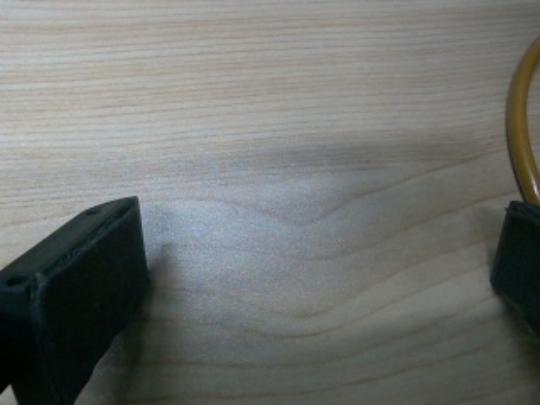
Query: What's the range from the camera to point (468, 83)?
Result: 15.6 centimeters
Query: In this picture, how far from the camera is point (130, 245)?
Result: 8.6 centimeters
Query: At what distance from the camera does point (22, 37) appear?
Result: 15.2 centimeters
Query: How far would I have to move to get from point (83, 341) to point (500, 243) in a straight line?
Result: 10.2 centimeters
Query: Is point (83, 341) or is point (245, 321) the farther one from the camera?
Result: point (245, 321)
